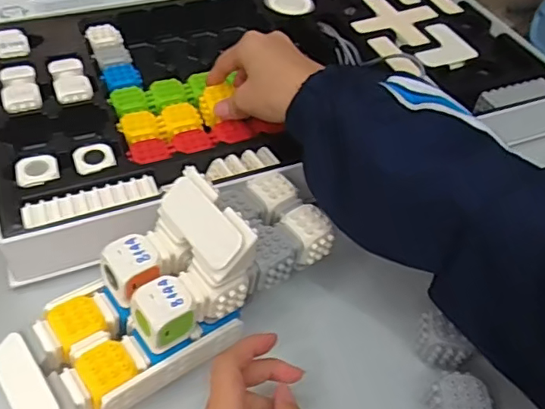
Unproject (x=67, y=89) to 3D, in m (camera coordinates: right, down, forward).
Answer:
(-0.185, -0.104, 0.488)

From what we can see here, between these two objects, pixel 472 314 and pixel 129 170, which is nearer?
pixel 472 314

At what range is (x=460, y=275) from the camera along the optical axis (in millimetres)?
337

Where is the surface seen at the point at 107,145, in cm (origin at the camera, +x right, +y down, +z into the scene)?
(-13.7, -4.9, 45.0)

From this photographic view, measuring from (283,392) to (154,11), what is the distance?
1.438 ft

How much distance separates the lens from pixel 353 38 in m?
0.588

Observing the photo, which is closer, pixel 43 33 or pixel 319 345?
pixel 319 345

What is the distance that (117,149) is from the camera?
1.471ft

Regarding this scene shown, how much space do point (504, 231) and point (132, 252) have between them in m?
0.222

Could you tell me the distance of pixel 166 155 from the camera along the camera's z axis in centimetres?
45.6

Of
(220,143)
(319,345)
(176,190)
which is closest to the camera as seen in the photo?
(176,190)

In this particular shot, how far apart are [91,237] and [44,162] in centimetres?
7.7

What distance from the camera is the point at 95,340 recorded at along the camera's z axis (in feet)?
1.142

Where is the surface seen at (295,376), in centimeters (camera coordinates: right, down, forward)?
(1.4, 10.8, 34.9)

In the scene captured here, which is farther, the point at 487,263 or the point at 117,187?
the point at 117,187

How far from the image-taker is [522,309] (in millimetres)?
300

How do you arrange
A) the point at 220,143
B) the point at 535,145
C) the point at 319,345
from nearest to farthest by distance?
the point at 319,345 → the point at 220,143 → the point at 535,145

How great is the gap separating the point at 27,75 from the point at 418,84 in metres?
0.350

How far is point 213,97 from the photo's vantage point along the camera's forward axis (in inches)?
19.22

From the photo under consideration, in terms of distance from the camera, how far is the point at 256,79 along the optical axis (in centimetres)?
41.8

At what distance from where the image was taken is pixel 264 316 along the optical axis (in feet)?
1.354

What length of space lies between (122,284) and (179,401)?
89 millimetres
